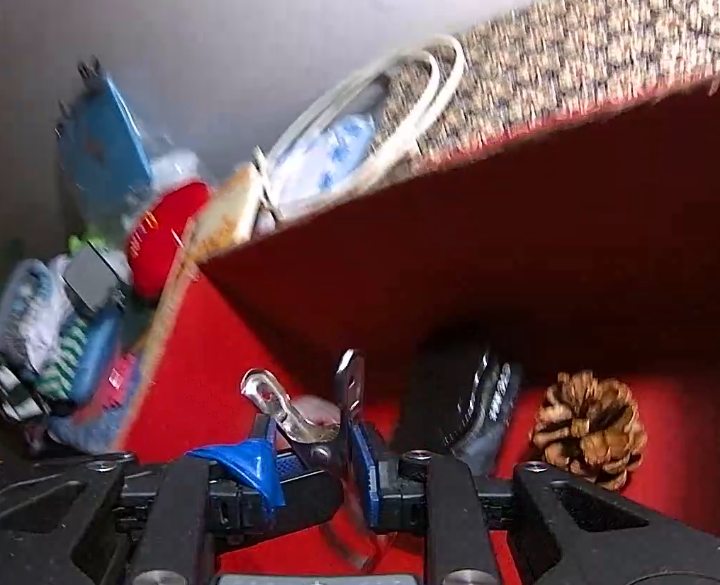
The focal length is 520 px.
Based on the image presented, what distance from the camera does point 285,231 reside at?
0.244 m

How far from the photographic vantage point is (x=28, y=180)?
99.9 cm

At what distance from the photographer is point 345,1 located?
0.531 meters

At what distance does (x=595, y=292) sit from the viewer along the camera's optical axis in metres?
0.223

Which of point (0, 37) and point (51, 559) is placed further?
point (0, 37)

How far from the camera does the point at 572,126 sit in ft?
0.530

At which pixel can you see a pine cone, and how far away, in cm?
[590,428], 18.8 cm

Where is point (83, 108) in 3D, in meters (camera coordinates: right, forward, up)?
(-0.428, 0.710, 0.293)

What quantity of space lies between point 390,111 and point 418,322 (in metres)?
0.313

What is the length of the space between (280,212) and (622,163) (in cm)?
39.8

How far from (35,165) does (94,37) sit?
445 mm

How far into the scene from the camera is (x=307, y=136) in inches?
24.55

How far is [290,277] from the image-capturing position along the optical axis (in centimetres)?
27.1

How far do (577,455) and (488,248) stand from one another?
93mm

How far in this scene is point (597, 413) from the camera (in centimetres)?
18.8

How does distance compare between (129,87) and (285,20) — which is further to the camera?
(129,87)

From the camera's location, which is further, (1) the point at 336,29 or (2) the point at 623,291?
(1) the point at 336,29

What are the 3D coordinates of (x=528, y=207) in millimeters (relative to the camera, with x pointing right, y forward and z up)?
(65, 196, 33)
